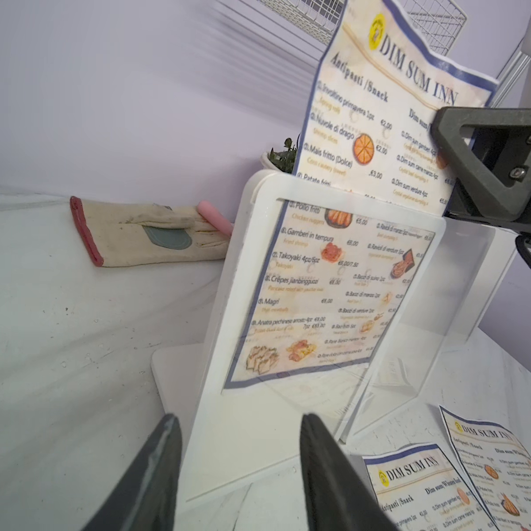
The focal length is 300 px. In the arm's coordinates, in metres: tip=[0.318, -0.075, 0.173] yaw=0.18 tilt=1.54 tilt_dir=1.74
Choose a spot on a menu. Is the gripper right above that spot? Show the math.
Menu: pixel (341, 264)
Spot straight below the gripper: below the picture
Offset right in the picture ~ 0.052 m
Offset up in the picture ~ 0.094 m
Picture right, in the arm's axes = (cos(yaw), sin(yaw)) = (cos(0.18), sin(0.18)) = (0.984, 0.179)
Picture up, in the arm's axes = (-sin(yaw), cos(yaw)) = (-0.179, 0.984)
Move = offset right * picture right + offset up * picture up = 0.052 * (0.984, 0.179) + 0.094 * (-0.179, 0.984) = (0.034, 0.102) m
Goal = tip + move = (0.318, -0.075) + (0.034, 0.102) = (0.352, 0.027) m
Distance to move = sqrt(0.034**2 + 0.102**2) = 0.108 m
Lined up (within 0.02 m)? 0.108 >= 0.02, so no
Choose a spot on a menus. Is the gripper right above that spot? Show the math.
Menus: pixel (382, 85)
Spot straight below the gripper: below the picture
Offset right in the picture ~ 0.033 m
Offset up in the picture ~ 0.113 m
Picture right, in the arm's axes = (cos(yaw), sin(yaw)) = (cos(0.18), sin(0.18)) = (0.984, 0.179)
Picture up, in the arm's axes = (-sin(yaw), cos(yaw)) = (-0.179, 0.984)
Move = offset right * picture right + offset up * picture up = 0.033 * (0.984, 0.179) + 0.113 * (-0.179, 0.984) = (0.012, 0.117) m
Goal = tip + move = (0.318, -0.075) + (0.012, 0.117) = (0.330, 0.042) m
Distance to move = sqrt(0.012**2 + 0.117**2) = 0.118 m
Lined up (within 0.02 m)? 0.118 >= 0.02, so no
